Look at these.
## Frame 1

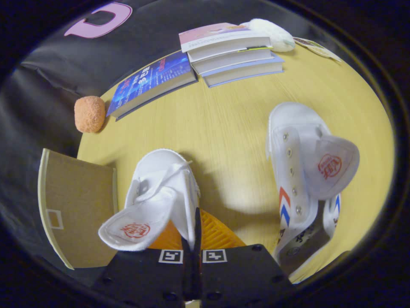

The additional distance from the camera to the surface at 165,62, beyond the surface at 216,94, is 5.0 cm.
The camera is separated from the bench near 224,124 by 21.2 cm.
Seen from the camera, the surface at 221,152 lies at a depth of 19.9 cm.
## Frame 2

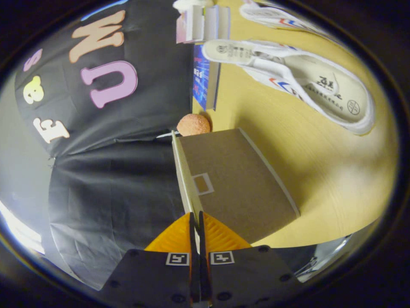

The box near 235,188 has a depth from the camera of 21.4 cm.
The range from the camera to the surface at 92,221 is 51.2 cm.
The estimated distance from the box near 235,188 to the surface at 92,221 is 83.5 cm.
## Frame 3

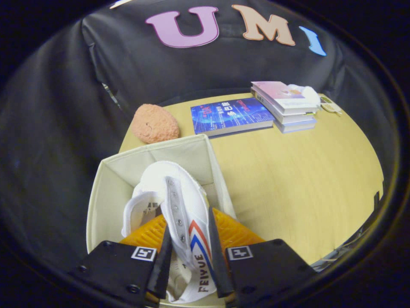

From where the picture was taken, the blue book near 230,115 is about 43.7 cm away.
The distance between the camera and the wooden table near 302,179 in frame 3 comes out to 28.9 cm.
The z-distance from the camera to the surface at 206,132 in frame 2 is 52.5 cm.
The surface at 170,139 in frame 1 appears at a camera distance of 23.6 cm.
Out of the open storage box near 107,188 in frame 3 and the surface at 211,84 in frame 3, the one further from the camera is the surface at 211,84 in frame 3.
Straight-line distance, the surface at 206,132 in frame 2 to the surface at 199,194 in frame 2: 36.3 cm.
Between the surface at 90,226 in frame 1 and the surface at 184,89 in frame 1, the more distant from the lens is the surface at 184,89 in frame 1.
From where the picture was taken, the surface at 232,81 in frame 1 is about 23.5 cm away.
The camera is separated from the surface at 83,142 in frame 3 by 41.2 cm.
